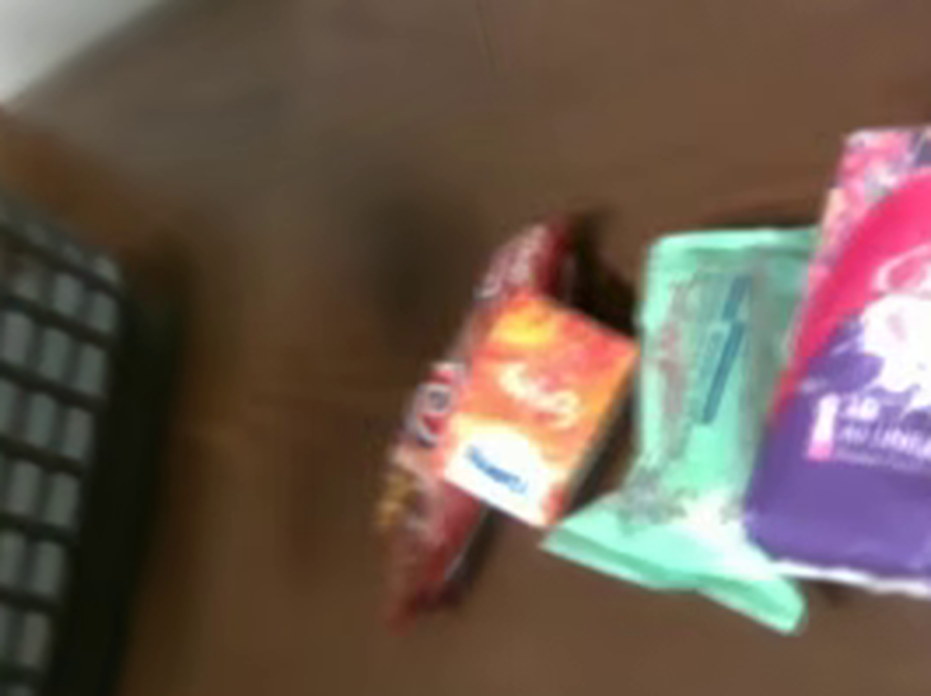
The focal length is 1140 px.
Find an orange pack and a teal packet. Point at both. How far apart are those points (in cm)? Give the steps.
Orange pack: at (547, 372), depth ≈ 38.7 cm
Teal packet: at (656, 533), depth ≈ 33.6 cm
Gap across the image ≈ 5.9 cm
Depth gap = 38.7 - 33.6 = 5.1 cm
Total distance = √(gap across the image² + depth gap²) = √(5.9² + 5.1²) = 7.8 cm
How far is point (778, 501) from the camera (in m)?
0.296
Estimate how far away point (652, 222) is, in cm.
42.2
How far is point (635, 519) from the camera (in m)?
0.343
